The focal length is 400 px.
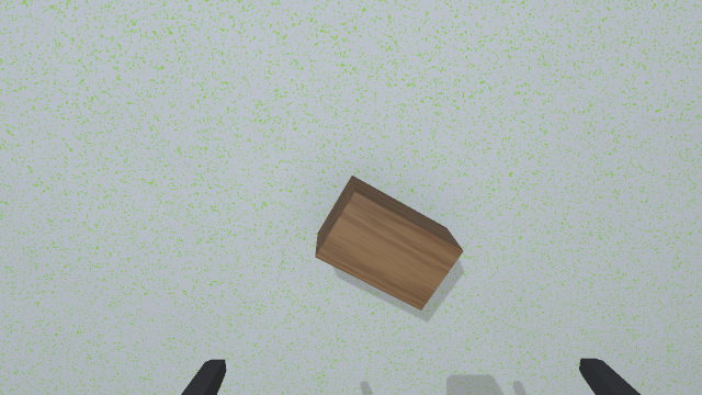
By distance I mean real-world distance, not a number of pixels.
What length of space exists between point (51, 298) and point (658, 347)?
1.394 ft

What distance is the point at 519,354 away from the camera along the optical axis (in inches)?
11.42

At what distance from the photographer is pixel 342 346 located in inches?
11.11

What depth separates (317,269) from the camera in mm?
264

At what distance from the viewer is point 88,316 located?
0.267 m

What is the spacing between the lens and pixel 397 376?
11.49 inches

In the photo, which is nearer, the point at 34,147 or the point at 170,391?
the point at 34,147

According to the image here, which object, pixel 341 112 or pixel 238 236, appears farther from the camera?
pixel 238 236

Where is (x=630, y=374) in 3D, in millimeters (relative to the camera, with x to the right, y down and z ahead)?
(209, 132, 299)

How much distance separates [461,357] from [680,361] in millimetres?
166

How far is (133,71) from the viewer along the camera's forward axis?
0.223m

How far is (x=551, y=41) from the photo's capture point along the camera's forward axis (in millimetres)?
227

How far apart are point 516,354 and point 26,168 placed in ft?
1.121

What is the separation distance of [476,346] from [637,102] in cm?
18.8

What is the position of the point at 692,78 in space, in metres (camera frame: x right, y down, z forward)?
(0.201, -0.070, 0.236)

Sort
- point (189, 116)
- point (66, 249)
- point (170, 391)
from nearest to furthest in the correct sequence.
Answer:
point (189, 116), point (66, 249), point (170, 391)

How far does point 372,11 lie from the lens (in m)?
0.219
